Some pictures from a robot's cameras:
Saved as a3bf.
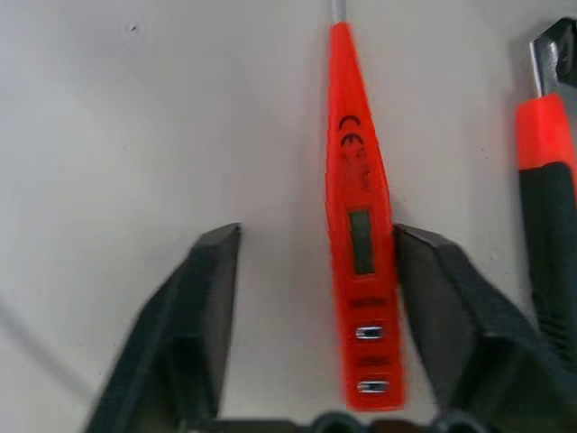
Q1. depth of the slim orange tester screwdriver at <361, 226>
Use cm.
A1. 9.2 cm.

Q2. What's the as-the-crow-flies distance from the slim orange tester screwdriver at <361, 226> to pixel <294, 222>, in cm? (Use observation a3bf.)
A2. 1.8 cm or so.

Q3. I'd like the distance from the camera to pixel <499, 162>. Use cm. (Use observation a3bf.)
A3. Around 9.8 cm.

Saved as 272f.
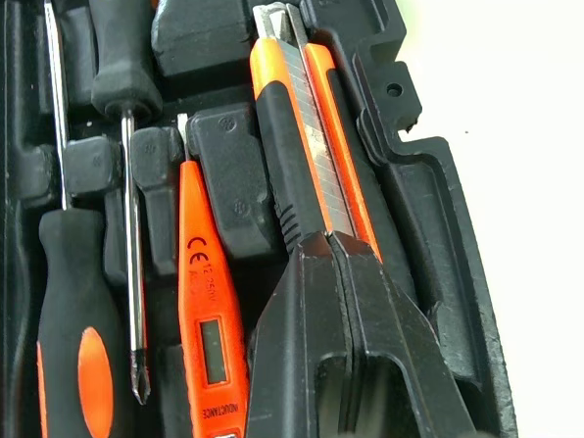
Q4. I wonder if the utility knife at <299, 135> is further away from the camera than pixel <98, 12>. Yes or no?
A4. No.

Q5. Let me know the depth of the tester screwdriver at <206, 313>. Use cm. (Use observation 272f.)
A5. It's 10.9 cm away.

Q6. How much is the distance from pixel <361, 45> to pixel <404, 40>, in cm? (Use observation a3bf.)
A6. I get 1.2 cm.

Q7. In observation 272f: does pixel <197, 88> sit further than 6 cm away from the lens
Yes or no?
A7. Yes.

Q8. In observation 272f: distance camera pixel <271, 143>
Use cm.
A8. 11.9 cm from the camera.

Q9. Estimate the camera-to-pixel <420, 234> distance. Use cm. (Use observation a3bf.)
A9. Depth: 9.3 cm.

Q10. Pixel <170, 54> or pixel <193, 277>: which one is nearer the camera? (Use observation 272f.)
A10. Pixel <193, 277> is closest.

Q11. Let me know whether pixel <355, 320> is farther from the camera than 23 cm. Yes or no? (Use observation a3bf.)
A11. No.

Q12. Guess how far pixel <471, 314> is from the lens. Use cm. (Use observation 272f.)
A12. Maybe 10.1 cm.

